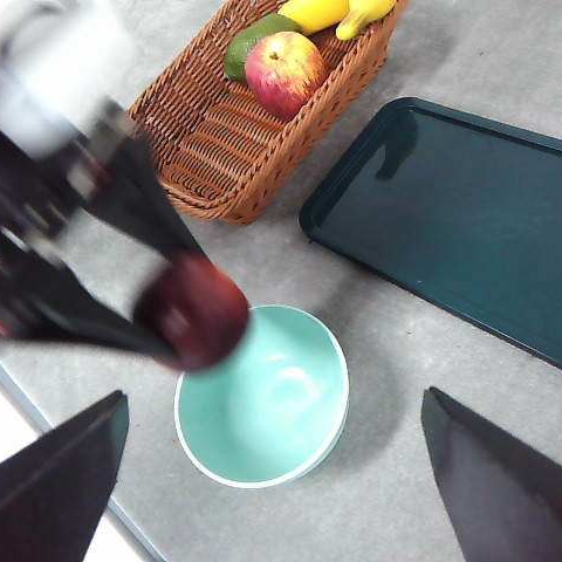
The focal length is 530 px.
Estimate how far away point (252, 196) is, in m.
0.45
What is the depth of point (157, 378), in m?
0.44
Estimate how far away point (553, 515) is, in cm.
7.4
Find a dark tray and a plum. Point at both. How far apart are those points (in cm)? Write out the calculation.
Dark tray: at (487, 227), depth ≈ 39.6 cm
Plum: at (198, 312), depth ≈ 23.1 cm
Offset in the image plane ≈ 20.0 cm
Depth offset = 39.6 − 23.1 = 16.5 cm
Straight-line distance = √(offset in the image plane² + depth offset²) = √(20.0² + 16.5²) = 25.9 cm
